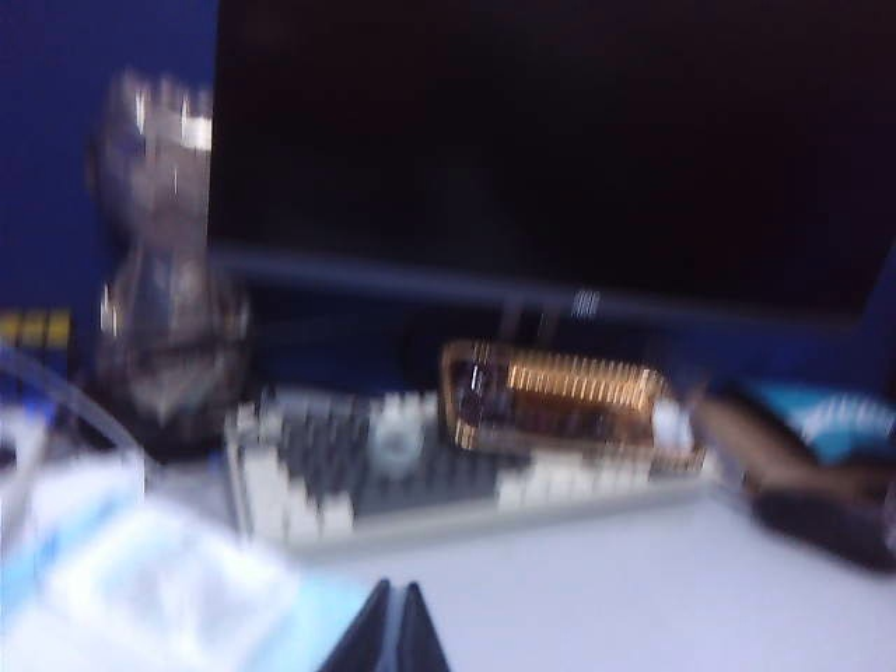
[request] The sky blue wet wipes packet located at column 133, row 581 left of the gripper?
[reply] Yep
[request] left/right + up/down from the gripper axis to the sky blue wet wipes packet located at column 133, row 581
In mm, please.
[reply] left 165, down 197
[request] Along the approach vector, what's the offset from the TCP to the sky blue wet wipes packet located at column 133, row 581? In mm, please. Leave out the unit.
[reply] 167
